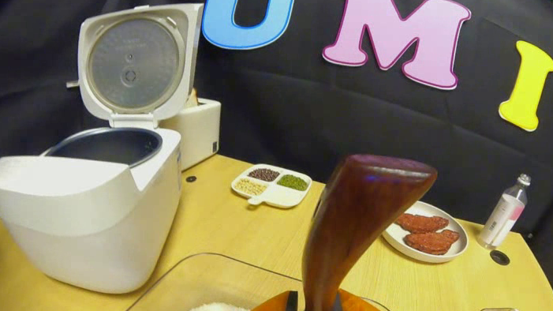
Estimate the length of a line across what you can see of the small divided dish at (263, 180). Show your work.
True size ≈ 17.0 cm
Edge pixels: (232, 182), (308, 189)
Size in pixels = √((308 − 232)² + (189 − 182)²) = 76 px
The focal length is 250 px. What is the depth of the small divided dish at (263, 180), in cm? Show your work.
Depth = focal length × true size / size in pixels = 250 × 17.0 / 76 = 55.9 cm
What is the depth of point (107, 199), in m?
0.16
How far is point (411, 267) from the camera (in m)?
0.38
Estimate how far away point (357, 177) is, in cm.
7.6
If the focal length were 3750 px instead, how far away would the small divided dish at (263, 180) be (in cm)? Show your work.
Depth = focal length × true size / size in pixels = 3750 × 17.0 / 76 = 838.8 cm
